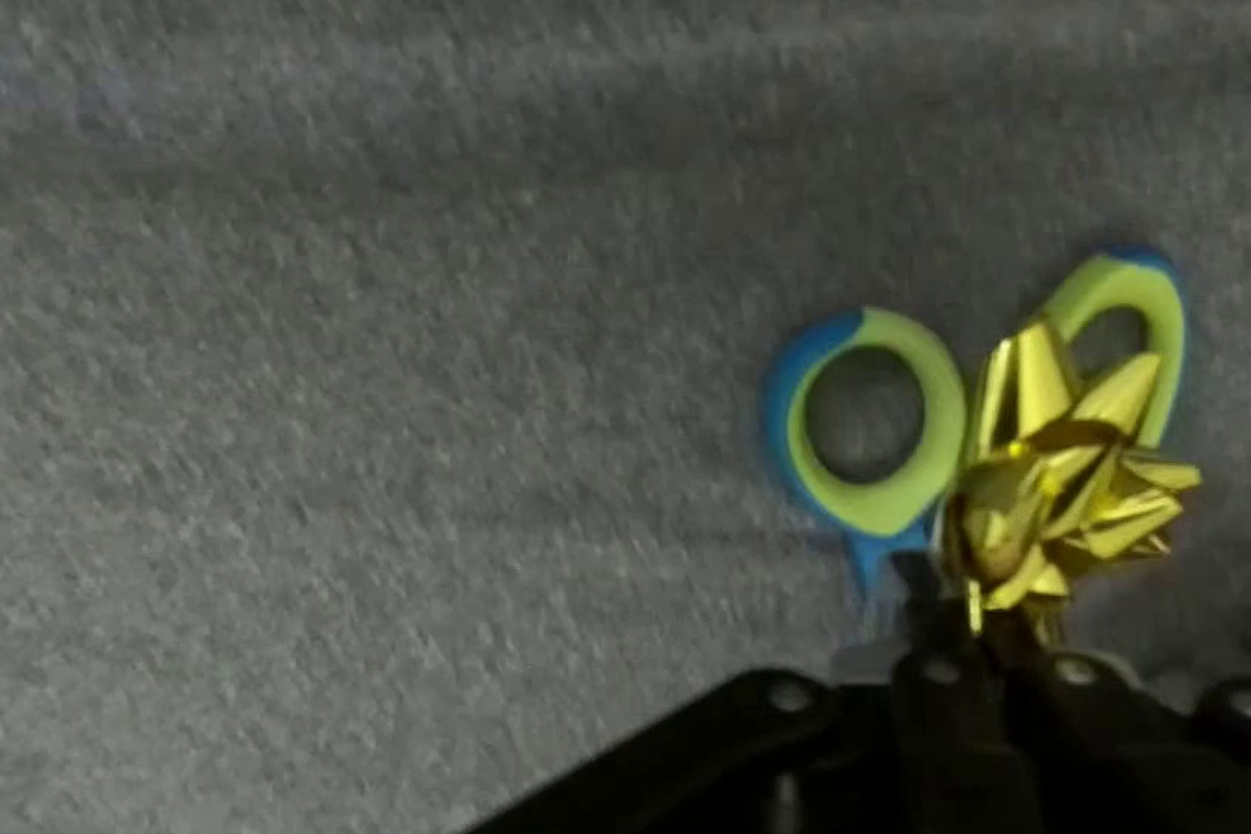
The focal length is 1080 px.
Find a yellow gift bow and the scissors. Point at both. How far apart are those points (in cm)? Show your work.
Yellow gift bow: pixel (1062, 506), depth ≈ 15.2 cm
Scissors: pixel (879, 513), depth ≈ 23.1 cm
Difference in the image plane ≈ 1.7 cm
Depth difference = 23.1 - 15.2 = 7.9 cm
Total distance = √(difference in the image plane² + depth difference²) = √(1.7² + 7.9²) = 8.1 cm
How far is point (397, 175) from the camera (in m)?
0.197
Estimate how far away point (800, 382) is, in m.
0.218
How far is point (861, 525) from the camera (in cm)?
23.2
